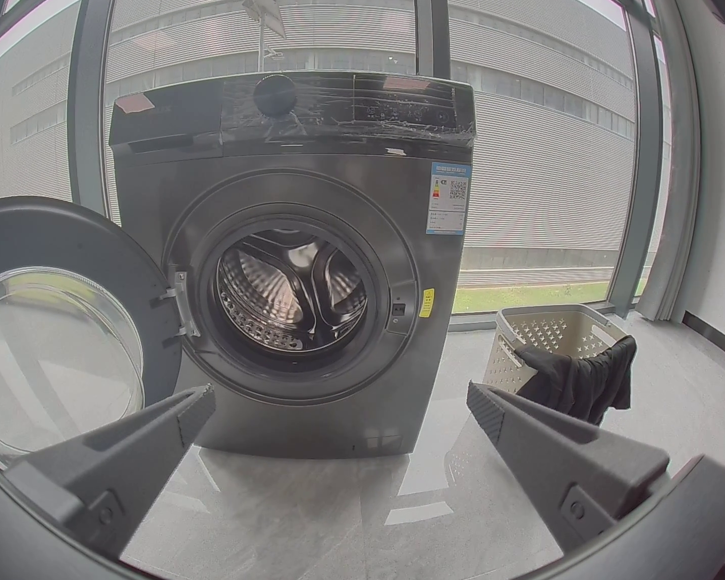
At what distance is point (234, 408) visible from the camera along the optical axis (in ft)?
1.684

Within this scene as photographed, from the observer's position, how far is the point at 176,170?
30.3 cm

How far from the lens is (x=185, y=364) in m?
0.452

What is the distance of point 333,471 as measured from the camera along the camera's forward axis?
60.5cm

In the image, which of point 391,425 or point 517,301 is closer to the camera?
point 391,425

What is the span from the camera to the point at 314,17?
65.5 cm

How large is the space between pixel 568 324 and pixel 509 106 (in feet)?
2.931

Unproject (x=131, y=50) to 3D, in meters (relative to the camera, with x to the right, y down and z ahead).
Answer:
(-0.974, -1.007, 0.563)

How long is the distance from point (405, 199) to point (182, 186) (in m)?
0.337

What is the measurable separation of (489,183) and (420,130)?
879 millimetres

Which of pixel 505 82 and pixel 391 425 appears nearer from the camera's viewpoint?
pixel 391 425

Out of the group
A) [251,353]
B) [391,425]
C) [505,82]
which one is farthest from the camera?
[505,82]

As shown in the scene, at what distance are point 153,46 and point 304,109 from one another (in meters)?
1.124

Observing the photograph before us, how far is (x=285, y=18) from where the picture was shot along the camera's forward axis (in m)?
0.641

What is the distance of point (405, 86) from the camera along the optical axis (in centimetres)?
30.0

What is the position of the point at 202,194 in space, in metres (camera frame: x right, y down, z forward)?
(-0.236, -0.138, 0.327)

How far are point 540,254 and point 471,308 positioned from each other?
0.465 meters

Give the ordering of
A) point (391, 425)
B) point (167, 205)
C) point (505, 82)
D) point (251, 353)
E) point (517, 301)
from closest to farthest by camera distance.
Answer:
point (167, 205)
point (251, 353)
point (391, 425)
point (505, 82)
point (517, 301)

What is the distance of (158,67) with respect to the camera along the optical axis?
2.069ft

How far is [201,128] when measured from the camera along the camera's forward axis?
10.96 inches

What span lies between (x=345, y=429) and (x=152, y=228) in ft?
1.853

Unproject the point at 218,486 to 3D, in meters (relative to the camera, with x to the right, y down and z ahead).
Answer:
(-0.334, 0.499, 0.510)

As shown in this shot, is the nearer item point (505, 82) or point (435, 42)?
point (435, 42)
